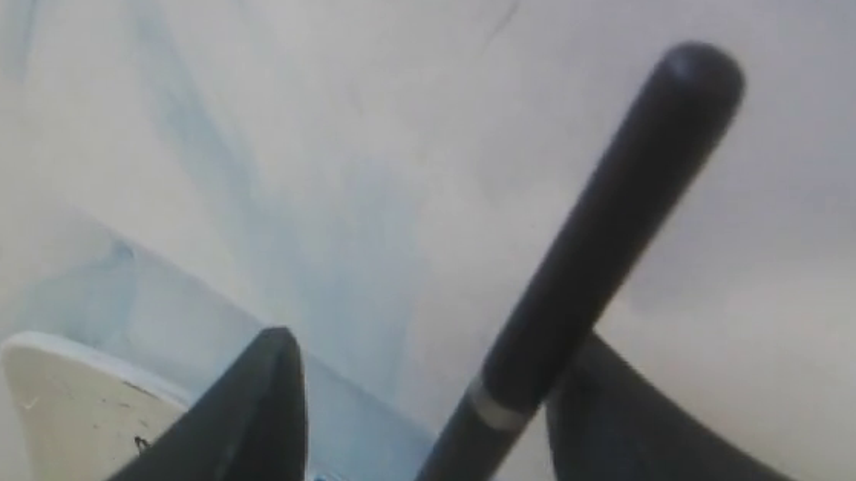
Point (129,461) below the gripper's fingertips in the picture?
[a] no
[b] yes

b

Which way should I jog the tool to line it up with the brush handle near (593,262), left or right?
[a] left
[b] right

b

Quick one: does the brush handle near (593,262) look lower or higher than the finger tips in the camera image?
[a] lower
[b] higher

b

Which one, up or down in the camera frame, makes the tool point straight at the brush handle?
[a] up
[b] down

a

